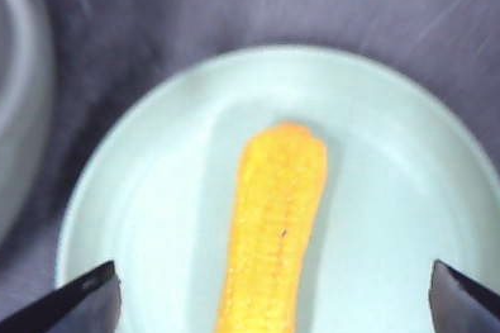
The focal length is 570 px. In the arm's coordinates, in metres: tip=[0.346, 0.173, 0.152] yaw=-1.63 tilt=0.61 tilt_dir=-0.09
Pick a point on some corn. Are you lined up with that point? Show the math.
Corn: pixel (270, 272)
Spot straight below the gripper: (268, 286)
Gap right in the image ≈ 0.001 m
Gap up in the image ≈ 0.005 m
Image right, in the arm's axes = (cos(yaw), sin(yaw)) = (cos(-1.63), sin(-1.63)) = (-0.059, -0.998)
Image up, in the arm's axes = (-sin(yaw), cos(yaw)) = (0.998, -0.059)
Move = gap right × image right + gap up × image up = 0.001 × (-0.059, -0.998) + 0.005 × (0.998, -0.059) = (0.005, -0.001) m
New position = tip + move = (0.346, 0.173) + (0.005, -0.001) = (0.351, 0.172) m
Distance to move = √(0.005² + (-0.001)²) = 0.005 m
Lined up (within 0.02 m)? 0.005 < 0.02, so yes
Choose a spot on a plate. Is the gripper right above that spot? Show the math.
Plate: pixel (420, 207)
Spot straight below the gripper: (268, 286)
Gap right in the image ≈ 0.074 m
Gap up in the image ≈ 0.039 m
Image right, in the arm's axes = (cos(yaw), sin(yaw)) = (cos(-1.63), sin(-1.63)) = (-0.059, -0.998)
Image up, in the arm's axes = (-sin(yaw), cos(yaw)) = (0.998, -0.059)
Move = gap right × image right + gap up × image up = 0.074 × (-0.059, -0.998) + 0.039 × (0.998, -0.059) = (0.035, -0.076) m
New position = tip + move = (0.346, 0.173) + (0.035, -0.076) = (0.381, 0.097) m
Distance to move = √(0.035² + (-0.076)²) = 0.084 m
Lined up (within 0.02 m)? 0.084 ≥ 0.02, so no
